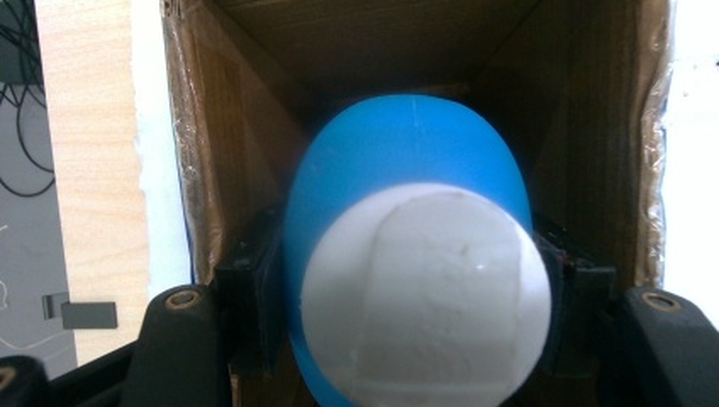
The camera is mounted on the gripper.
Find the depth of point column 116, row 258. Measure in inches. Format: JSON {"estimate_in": 11.0}
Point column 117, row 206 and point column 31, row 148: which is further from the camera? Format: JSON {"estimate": "point column 31, row 148"}
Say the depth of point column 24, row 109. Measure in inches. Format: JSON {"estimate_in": 41.1}
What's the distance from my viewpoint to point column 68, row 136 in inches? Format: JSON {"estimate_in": 10.8}
